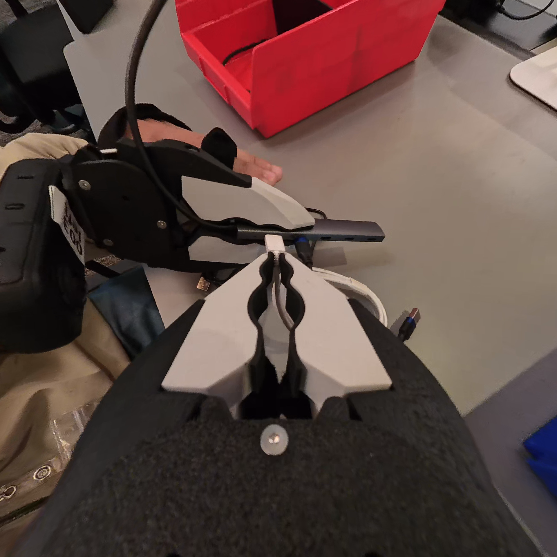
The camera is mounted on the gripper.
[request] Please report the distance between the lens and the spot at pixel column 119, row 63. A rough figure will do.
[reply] 0.42 meters
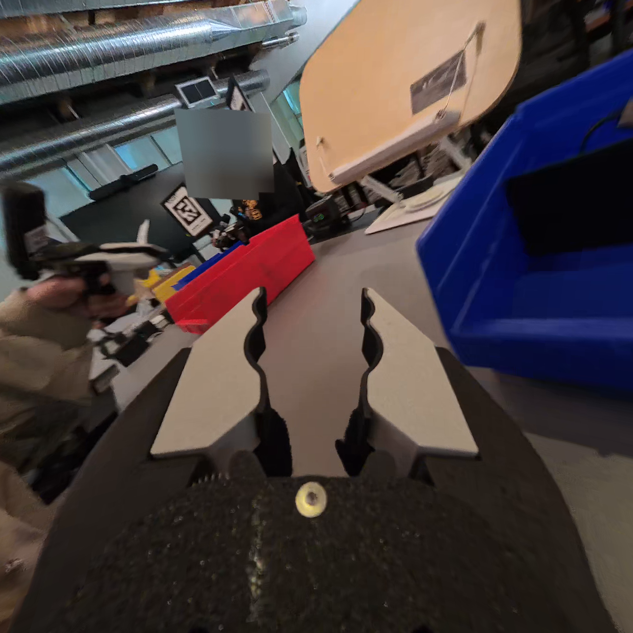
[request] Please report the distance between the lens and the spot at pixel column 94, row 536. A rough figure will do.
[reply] 0.05 meters
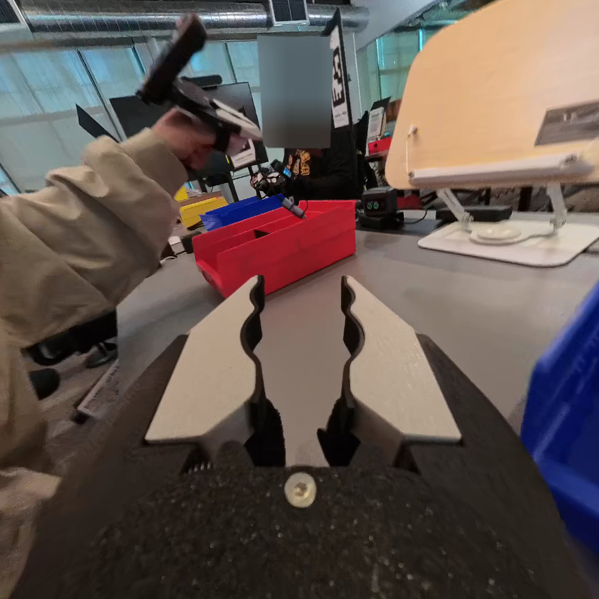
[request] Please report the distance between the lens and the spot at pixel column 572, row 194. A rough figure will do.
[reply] 2.42 meters
